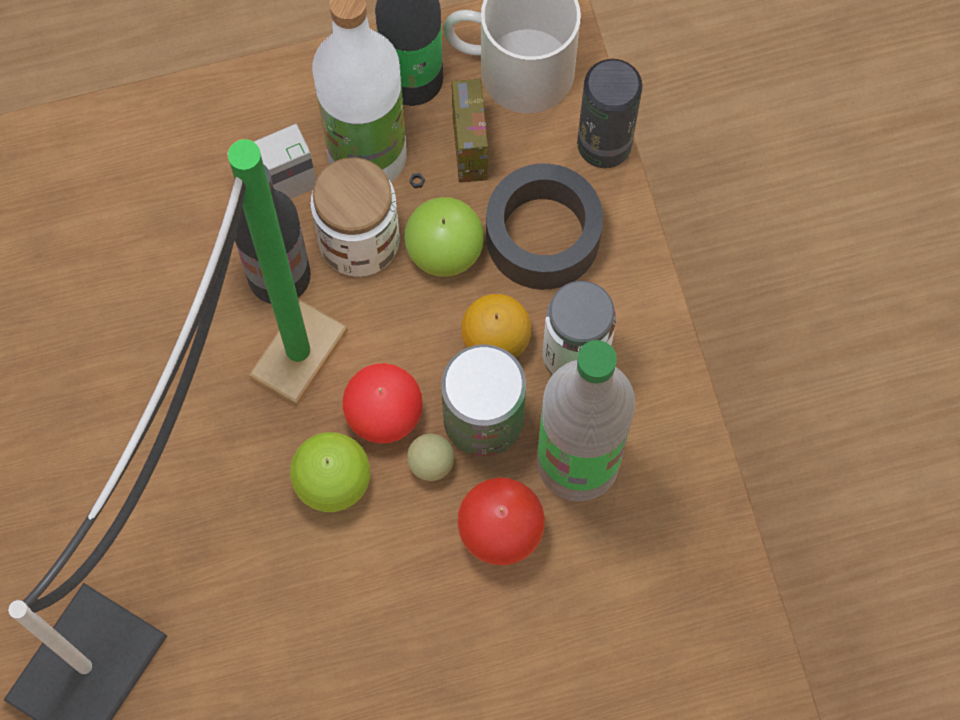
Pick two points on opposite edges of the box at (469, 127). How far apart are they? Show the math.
True size ≈ 9.8 cm
Edges: (465, 80), (474, 180)
Size in pixels = sqrt((474 - 465)^2 + (180 - 80)^2) = 100 px
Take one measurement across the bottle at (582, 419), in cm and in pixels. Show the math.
True size ≈ 7.3 cm
Edges: (542, 409), (628, 431)
Size in pixels = sqrt((628 - 542)^2 + (431 - 409)^2) = 89 px
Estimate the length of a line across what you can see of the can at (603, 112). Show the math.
True size ≈ 5.0 cm
Edges: (581, 110), (636, 116)
Size in pixels = sqrt((636 - 581)^2 + (116 - 110)^2) = 55 px
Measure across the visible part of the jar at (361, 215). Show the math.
True size ≈ 7.5 cm
Edges: (314, 222), (396, 211)
Size in pixels = sqrt((396 - 314)^2 + (222 - 211)^2) = 83 px
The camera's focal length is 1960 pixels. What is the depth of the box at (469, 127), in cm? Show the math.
Distance from the camera = focal length * true size / size in pixels = 1960 * 9.8 / 100 = 192.1 cm
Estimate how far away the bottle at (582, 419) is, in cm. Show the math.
Distance from the camera = focal length * true size / size in pixels = 1960 * 7.3 / 89 = 160.8 cm
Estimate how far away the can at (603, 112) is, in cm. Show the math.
Distance from the camera = focal length * true size / size in pixels = 1960 * 5.0 / 55 = 178.2 cm
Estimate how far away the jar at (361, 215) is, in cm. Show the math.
Distance from the camera = focal length * true size / size in pixels = 1960 * 7.5 / 83 = 177.1 cm
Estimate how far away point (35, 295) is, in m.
1.846
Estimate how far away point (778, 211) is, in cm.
282.6
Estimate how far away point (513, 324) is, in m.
1.777
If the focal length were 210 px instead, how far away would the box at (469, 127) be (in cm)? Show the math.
Distance from the camera = focal length * true size / size in pixels = 210 * 9.8 / 100 = 20.6 cm
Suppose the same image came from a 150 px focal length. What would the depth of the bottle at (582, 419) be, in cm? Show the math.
Distance from the camera = focal length * true size / size in pixels = 150 * 7.3 / 89 = 12.3 cm
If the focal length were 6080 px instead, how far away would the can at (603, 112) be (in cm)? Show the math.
Distance from the camera = focal length * true size / size in pixels = 6080 * 5.0 / 55 = 552.7 cm
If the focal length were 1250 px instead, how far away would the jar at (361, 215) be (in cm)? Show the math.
Distance from the camera = focal length * true size / size in pixels = 1250 * 7.5 / 83 = 113.0 cm
